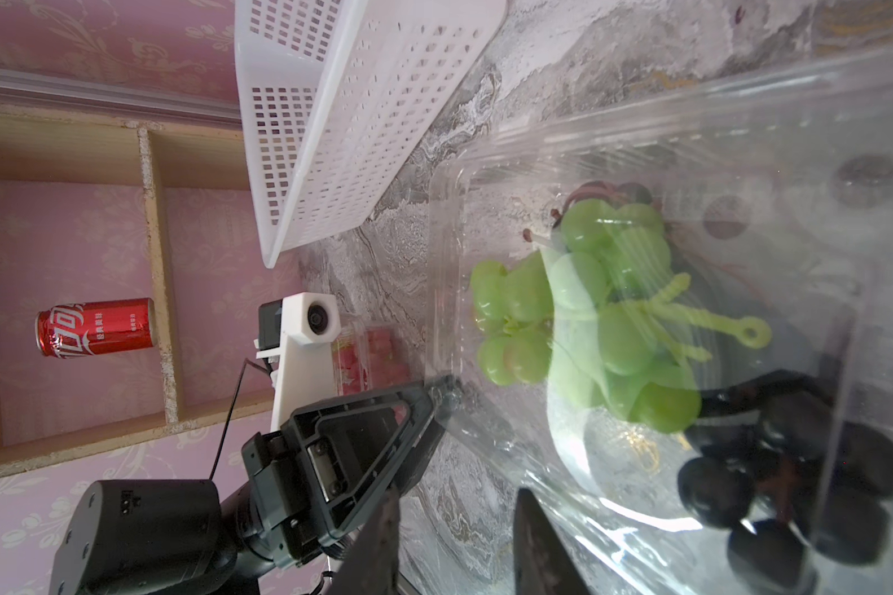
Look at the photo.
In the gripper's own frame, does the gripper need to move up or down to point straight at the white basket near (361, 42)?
Up.
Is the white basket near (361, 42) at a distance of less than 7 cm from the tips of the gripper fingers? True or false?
False.
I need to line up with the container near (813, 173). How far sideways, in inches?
Right 4.6 in.
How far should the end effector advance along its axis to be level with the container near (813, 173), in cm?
About 6.4 cm.
